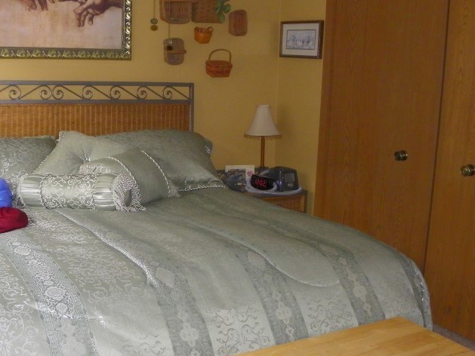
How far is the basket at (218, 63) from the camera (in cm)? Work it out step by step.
Endpoints: (218, 48), (218, 78)
Real span ≈ 21.2 cm
Apparent span = 78 - 48 = 30 px
Focal length ≈ 580 px
Distance = focal length × real span / apparent span = 580 × 21.2 / 30 = 409.9 cm
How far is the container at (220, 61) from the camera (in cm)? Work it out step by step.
Endpoints: (218, 48), (218, 78)
Real span ≈ 21.1 cm
Apparent span = 78 - 48 = 30 px
Distance = focal length × real span / apparent span = 580 × 21.1 / 30 = 407.9 cm
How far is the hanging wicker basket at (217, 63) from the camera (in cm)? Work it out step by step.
Endpoints: (218, 48), (218, 78)
Real span ≈ 21.2 cm
Apparent span = 78 - 48 = 30 px
Distance = focal length × real span / apparent span = 580 × 21.2 / 30 = 409.9 cm
